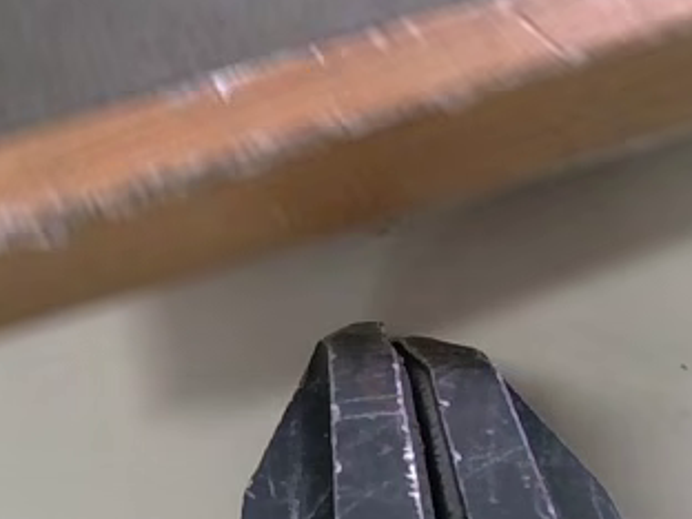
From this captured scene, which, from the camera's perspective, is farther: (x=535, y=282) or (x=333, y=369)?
(x=535, y=282)

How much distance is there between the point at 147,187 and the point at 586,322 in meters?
0.058

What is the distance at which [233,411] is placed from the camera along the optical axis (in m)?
0.113

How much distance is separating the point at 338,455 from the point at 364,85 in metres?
0.035

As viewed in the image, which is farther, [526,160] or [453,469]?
[526,160]

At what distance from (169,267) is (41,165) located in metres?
0.016

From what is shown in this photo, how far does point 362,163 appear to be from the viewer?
3.35 inches

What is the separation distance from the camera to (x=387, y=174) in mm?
87

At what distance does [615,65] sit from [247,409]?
0.061 metres

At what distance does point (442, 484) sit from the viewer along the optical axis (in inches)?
2.68

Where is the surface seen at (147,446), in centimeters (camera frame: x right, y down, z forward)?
(-2.6, 2.5, 11.4)

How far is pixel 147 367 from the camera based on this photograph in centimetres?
11.8

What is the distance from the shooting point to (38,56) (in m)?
0.096

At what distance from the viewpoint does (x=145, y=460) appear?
0.113 metres

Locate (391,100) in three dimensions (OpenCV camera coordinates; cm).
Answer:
(0.4, -1.4, 8.2)

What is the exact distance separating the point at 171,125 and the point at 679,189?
0.068 metres

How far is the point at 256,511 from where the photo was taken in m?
0.068

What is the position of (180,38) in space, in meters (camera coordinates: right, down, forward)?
(-0.018, -0.024, 0.096)

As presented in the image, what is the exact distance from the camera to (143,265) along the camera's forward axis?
0.291 feet
